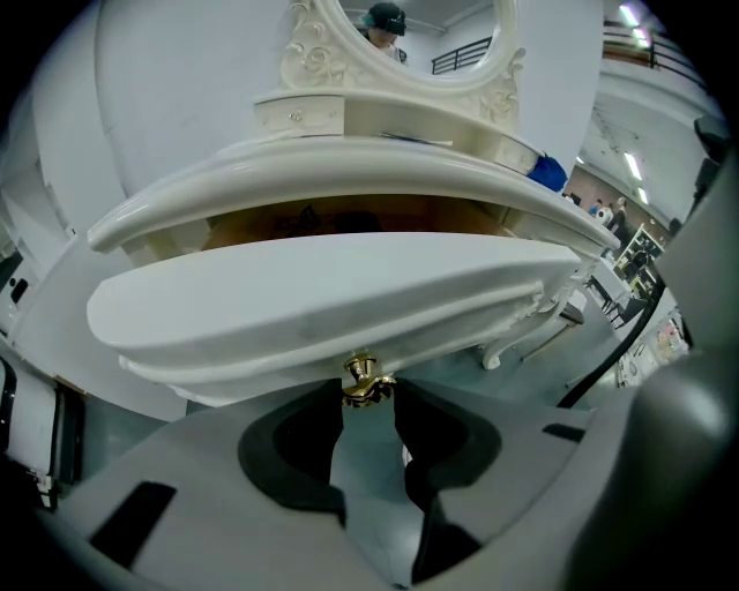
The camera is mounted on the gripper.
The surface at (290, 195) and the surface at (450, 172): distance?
The distance separating the surface at (290, 195) and the surface at (450, 172) is roughly 4.1 inches.
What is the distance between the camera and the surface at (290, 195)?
From the viewpoint of this photo, the surface at (290, 195) is 3.5 inches away.
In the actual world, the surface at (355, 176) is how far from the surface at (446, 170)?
The actual distance between the surface at (355, 176) and the surface at (446, 170) is close to 2.4 inches.
